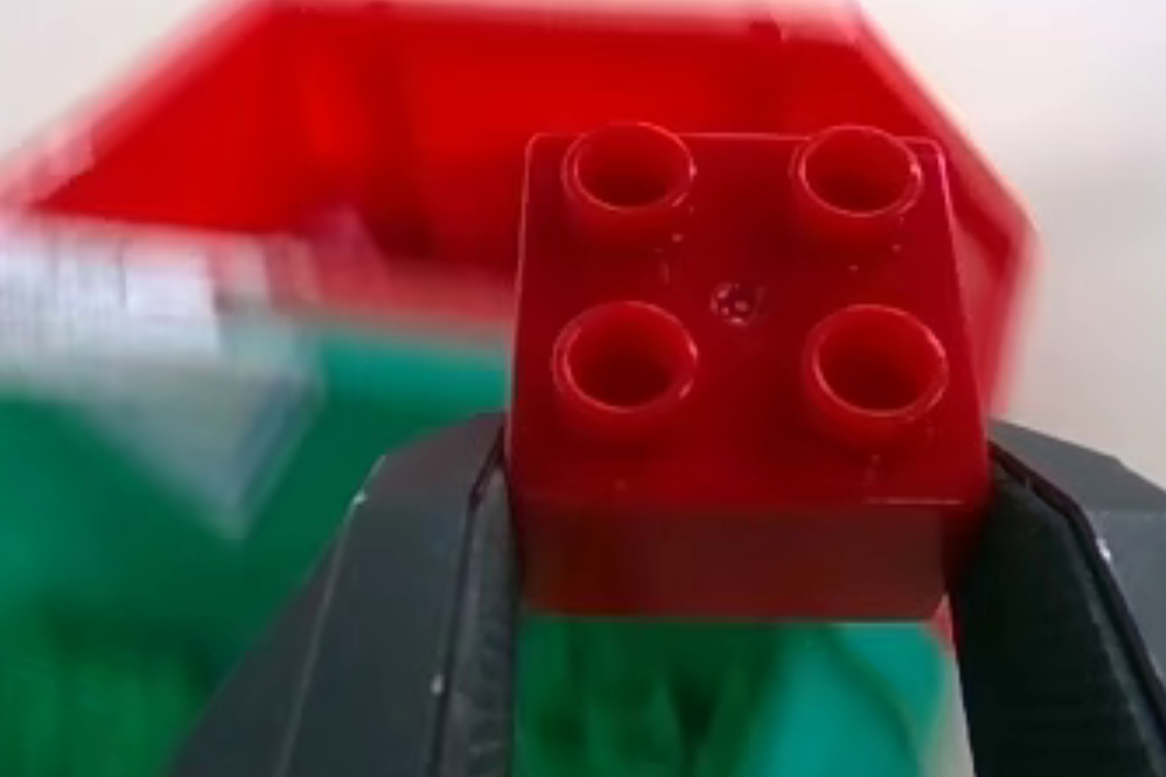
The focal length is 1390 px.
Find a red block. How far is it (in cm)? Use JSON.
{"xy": [751, 432], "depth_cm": 9.3}
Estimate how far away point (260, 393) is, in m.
0.217
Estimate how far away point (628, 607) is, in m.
0.100
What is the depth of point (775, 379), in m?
0.095
